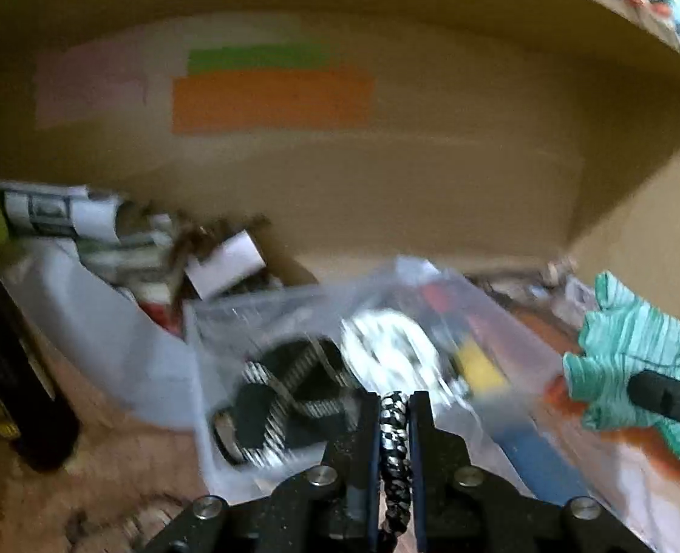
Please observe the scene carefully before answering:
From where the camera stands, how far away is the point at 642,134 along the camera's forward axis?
31.8cm

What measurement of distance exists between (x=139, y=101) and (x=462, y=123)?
0.34m

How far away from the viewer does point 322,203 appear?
1.304 ft

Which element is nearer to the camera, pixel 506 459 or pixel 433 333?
pixel 506 459

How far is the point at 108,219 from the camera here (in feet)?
0.78

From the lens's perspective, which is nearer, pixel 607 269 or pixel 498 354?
pixel 498 354

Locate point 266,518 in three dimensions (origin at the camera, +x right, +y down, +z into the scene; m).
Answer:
(-0.017, 0.049, 0.065)

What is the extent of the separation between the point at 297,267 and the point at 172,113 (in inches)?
8.67

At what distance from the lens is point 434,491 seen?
7.1cm

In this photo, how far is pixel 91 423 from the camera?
24.7 cm

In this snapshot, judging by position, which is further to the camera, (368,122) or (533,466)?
(368,122)

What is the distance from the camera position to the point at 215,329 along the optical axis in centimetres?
30.5

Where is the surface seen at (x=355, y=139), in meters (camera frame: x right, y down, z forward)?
(0.012, -0.140, 0.367)

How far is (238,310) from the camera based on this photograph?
0.970ft

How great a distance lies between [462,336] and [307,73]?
0.971 ft

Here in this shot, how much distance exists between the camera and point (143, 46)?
27.3cm

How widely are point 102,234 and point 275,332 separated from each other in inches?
7.09

